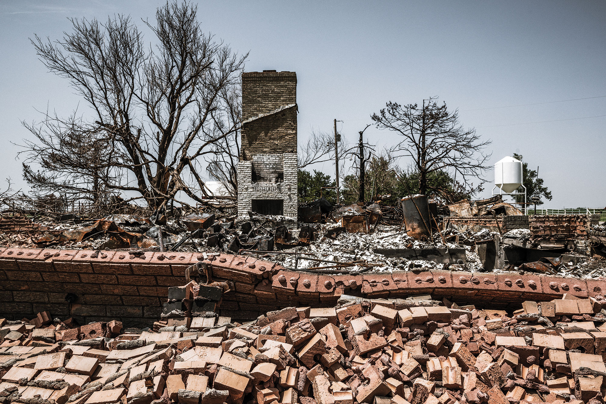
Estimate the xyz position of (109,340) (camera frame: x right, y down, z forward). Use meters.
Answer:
(-2.28, 1.63, 4.11)

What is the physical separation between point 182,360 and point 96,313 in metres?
2.37

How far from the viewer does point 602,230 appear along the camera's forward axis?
9.45 meters

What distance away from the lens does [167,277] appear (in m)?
4.48

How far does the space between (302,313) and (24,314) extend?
3.99 meters

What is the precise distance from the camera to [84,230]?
29.9 feet

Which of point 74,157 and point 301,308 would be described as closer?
point 301,308

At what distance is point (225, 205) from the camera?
15578mm

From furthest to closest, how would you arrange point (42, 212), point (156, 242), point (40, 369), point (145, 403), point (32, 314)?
1. point (42, 212)
2. point (156, 242)
3. point (32, 314)
4. point (40, 369)
5. point (145, 403)

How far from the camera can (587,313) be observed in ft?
12.1

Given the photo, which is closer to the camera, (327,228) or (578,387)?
(578,387)

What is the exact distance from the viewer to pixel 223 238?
867 centimetres

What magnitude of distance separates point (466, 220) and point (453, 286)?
900cm

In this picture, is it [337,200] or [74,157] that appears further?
[337,200]

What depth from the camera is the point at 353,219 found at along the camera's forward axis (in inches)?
470

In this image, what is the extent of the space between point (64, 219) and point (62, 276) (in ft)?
26.8

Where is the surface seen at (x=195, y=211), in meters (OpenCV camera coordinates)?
(-4.01, 0.34, 13.05)

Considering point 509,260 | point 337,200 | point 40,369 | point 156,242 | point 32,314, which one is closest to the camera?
point 40,369

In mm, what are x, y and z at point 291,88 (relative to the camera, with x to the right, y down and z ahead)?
(-476, -4638, 14234)

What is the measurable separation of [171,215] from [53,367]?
1022cm

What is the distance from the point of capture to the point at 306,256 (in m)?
8.40

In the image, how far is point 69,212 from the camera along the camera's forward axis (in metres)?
11.7

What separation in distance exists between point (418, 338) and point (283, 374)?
1409 mm
